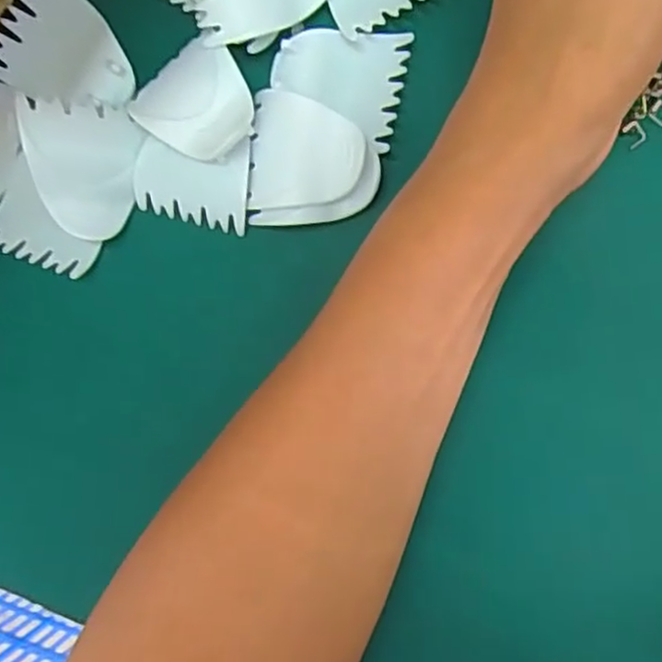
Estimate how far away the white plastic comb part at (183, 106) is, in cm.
23.0
